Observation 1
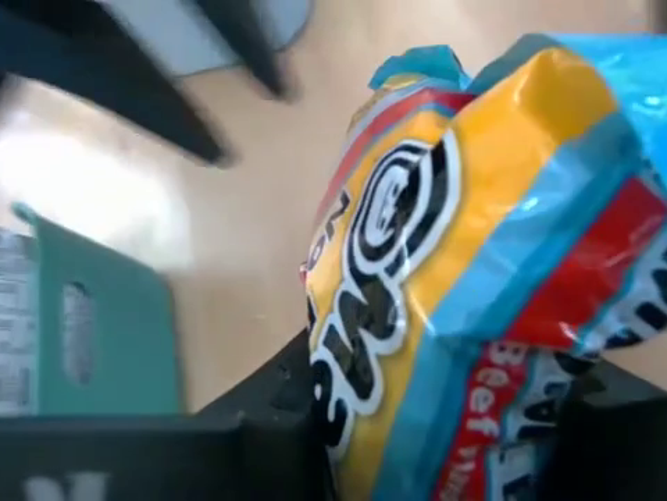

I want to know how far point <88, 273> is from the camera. 21.4 centimetres.
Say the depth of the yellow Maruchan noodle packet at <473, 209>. 4.7 centimetres.
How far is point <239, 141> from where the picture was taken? 26.7 centimetres.
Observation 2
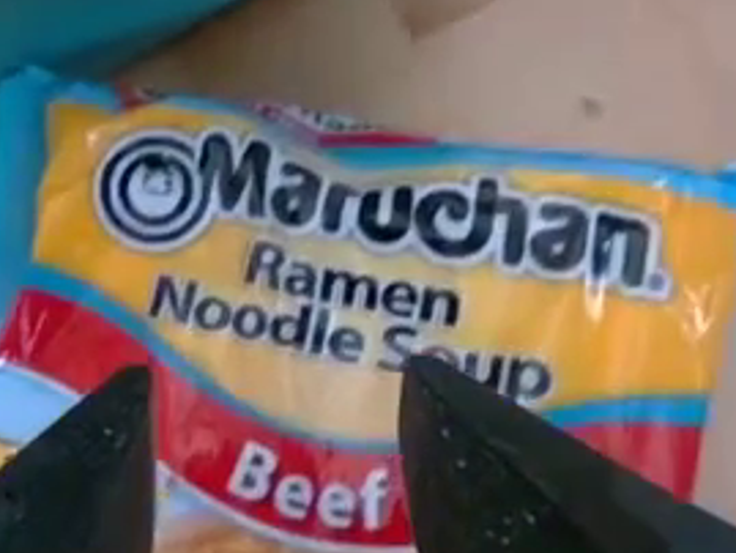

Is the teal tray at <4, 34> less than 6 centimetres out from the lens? No.
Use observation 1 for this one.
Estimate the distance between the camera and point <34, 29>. 12.3 centimetres.
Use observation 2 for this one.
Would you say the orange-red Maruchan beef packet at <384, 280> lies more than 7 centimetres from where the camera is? Yes.
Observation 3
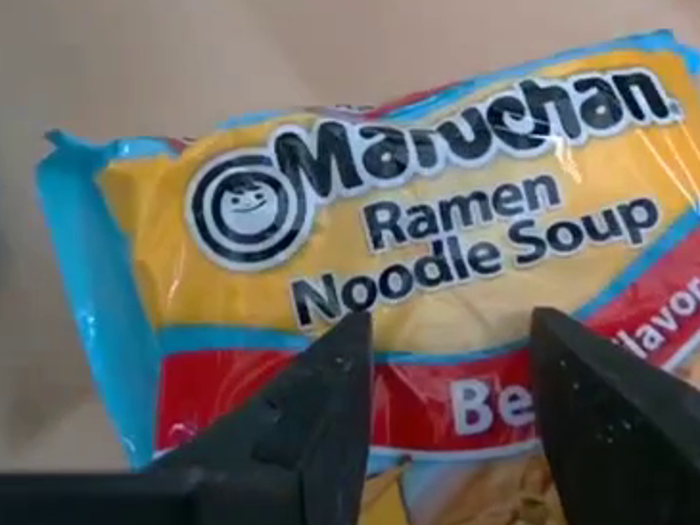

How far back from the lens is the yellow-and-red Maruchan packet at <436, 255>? 10.6 centimetres.
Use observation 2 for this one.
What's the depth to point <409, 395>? 10.6 centimetres.
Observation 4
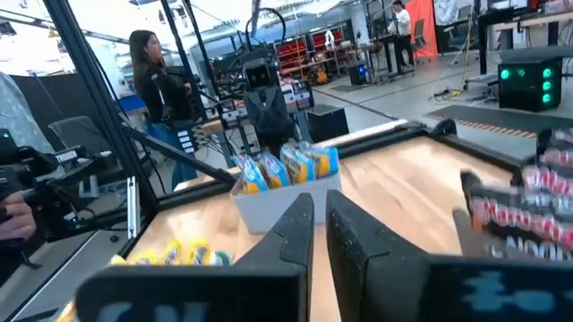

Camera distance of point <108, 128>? 67.0 centimetres.
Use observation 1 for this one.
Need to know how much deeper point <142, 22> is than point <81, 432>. 24.4 centimetres.
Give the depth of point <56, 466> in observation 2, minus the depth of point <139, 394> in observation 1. -13.8 centimetres.
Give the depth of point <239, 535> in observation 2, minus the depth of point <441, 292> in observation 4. 10.9 centimetres.
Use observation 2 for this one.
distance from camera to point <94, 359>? 15.0 centimetres.
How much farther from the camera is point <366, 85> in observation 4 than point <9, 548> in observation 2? 536.2 centimetres.
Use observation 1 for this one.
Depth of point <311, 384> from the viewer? 6.8 centimetres.
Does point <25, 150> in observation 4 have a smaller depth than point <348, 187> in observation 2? No.
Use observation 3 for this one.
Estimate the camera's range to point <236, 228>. 10.9 centimetres.
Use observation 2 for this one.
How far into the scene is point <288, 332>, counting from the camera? 15.2 centimetres.
